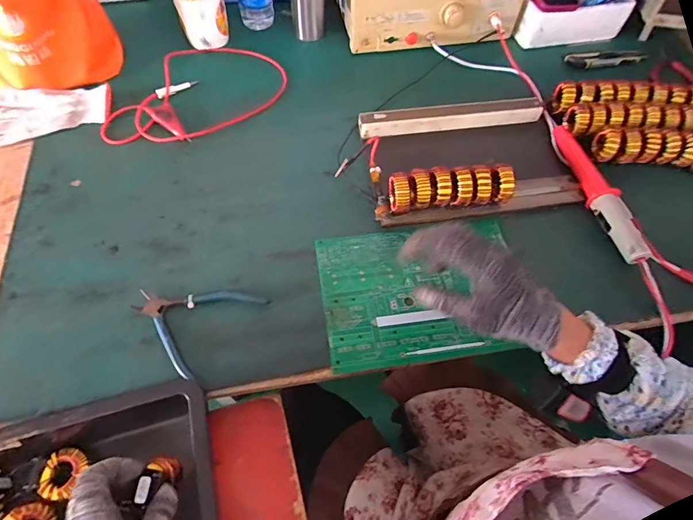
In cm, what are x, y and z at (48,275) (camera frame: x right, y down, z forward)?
(-37.2, 1.9, 50.9)

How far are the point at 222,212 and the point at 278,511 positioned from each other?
0.373m

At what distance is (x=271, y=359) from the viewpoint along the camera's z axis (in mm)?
461

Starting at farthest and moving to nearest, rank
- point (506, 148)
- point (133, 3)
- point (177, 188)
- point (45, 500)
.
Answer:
point (133, 3) > point (506, 148) > point (177, 188) > point (45, 500)

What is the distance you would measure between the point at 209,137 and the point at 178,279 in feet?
0.816

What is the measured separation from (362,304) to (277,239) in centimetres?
15.0

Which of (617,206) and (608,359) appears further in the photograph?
(617,206)

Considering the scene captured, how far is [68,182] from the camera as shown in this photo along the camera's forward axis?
58.2 centimetres

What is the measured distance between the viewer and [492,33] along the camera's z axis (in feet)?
2.436

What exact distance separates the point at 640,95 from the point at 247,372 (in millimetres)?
718

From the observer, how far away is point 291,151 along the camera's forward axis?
23.76 inches

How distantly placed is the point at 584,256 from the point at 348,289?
0.963ft

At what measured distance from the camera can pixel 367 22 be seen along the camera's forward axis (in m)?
0.718

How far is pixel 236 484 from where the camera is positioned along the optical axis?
1.398 feet

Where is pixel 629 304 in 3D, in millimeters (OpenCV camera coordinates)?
(346, 54, 499)

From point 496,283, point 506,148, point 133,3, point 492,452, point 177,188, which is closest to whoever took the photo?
point 496,283

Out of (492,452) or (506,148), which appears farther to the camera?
(506,148)

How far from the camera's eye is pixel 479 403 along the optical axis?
1.858ft

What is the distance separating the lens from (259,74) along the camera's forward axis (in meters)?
0.734

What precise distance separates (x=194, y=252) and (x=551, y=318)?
423 mm

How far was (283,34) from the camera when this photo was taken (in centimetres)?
81.0

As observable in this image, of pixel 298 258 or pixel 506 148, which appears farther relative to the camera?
pixel 506 148

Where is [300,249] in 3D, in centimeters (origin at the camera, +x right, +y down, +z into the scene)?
(-6.2, -1.3, 54.4)
